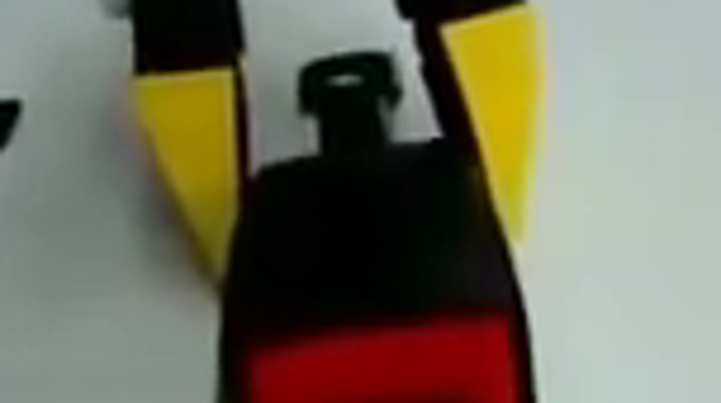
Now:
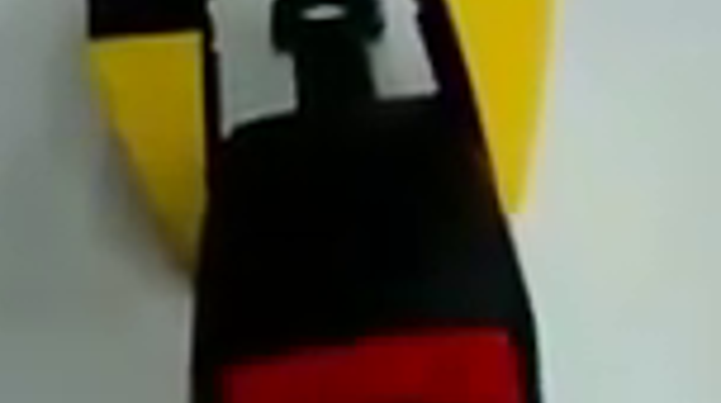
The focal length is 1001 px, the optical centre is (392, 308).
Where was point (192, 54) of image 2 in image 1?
[224, 90]
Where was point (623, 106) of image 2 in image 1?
[623, 155]
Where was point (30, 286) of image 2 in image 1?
[70, 312]
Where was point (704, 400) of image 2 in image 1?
[697, 402]
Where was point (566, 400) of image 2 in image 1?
out of view
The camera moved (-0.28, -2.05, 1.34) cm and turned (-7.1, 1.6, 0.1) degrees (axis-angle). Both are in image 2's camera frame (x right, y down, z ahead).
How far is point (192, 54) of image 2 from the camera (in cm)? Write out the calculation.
Same point in image 1: (224, 90)
Lens distortion: too large to triangulate
Depth ≈ 17.0 cm
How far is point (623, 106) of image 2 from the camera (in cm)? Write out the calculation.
Same point in image 1: (623, 155)
Lens distortion: too large to triangulate
Depth ≈ 21.8 cm
